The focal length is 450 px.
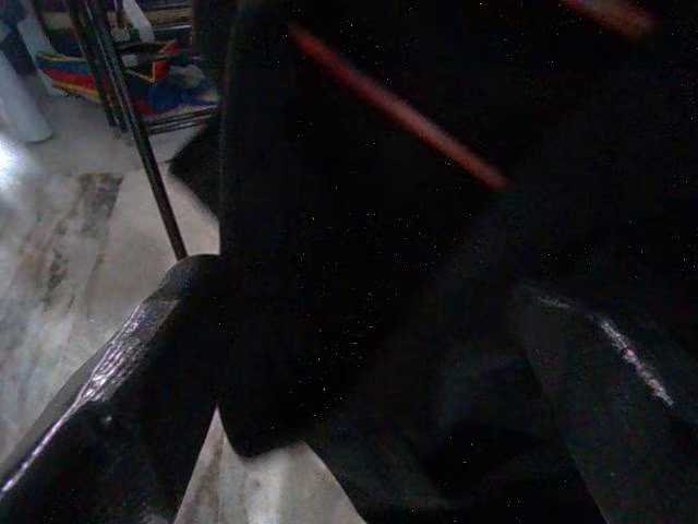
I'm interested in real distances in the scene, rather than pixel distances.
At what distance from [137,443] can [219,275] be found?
0.04 meters

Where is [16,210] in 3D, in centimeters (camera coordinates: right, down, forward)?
(-70.5, -10.3, 92.7)

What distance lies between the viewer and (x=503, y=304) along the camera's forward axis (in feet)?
0.33

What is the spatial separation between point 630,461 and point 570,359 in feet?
0.06

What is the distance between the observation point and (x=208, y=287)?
83 millimetres

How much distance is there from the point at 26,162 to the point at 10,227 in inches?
8.06

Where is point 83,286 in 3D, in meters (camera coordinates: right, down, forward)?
(-0.504, 0.051, 0.826)

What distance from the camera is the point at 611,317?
0.07m

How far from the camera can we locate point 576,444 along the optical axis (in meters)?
0.08

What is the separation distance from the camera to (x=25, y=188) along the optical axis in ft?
3.17

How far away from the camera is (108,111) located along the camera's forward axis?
988 mm

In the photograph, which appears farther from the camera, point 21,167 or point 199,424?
point 21,167

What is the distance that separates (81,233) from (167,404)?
99.2cm

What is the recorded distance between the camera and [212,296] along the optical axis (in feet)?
0.27

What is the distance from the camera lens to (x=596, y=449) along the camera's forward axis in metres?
0.07

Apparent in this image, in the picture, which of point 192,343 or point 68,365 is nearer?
point 192,343

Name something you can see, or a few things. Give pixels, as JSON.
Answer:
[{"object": "thin red hanger bar", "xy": [414, 131]}]

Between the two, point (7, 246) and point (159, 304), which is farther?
point (7, 246)
